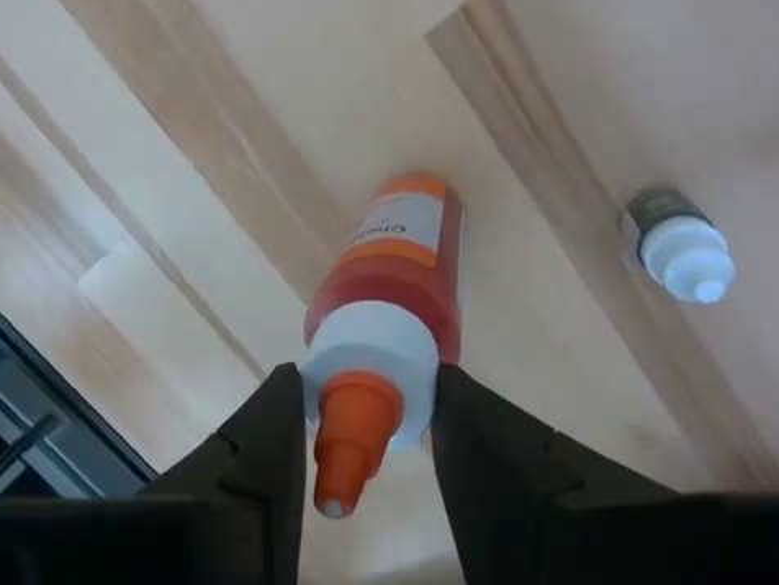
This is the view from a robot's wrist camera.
the white cap at (686, 259) grasp width ... 2.3 cm
